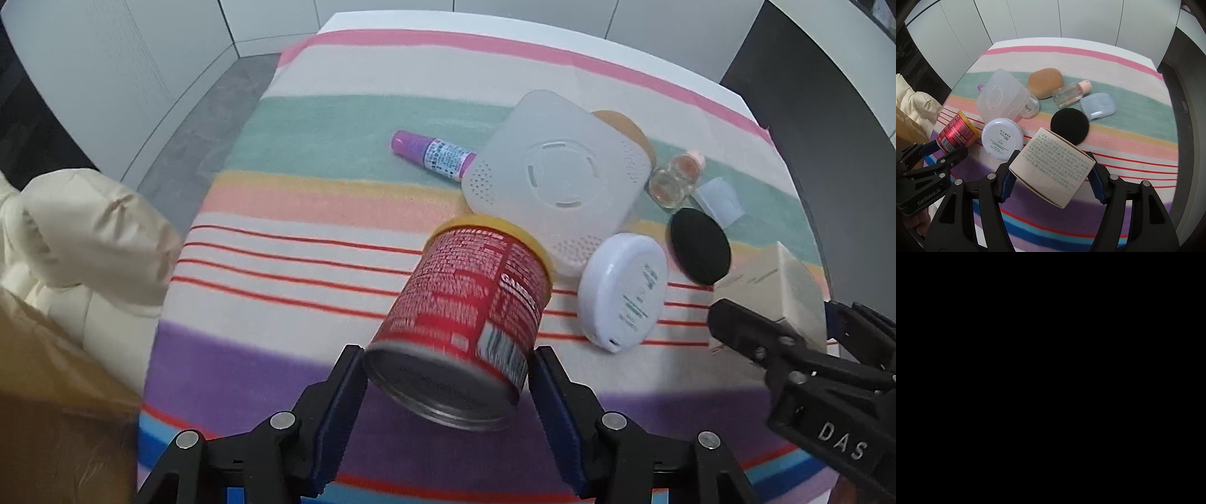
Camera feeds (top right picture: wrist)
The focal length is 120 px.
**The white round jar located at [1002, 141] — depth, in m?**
0.137 metres.

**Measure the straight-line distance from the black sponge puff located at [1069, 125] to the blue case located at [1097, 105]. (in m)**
0.051 metres.

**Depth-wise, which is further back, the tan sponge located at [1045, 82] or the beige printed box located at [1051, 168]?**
The tan sponge.

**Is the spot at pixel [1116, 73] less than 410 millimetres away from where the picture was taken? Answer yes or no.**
Yes.

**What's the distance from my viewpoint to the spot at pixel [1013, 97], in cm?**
14.4 centimetres.

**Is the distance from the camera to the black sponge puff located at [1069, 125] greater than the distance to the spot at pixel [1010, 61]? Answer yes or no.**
No.

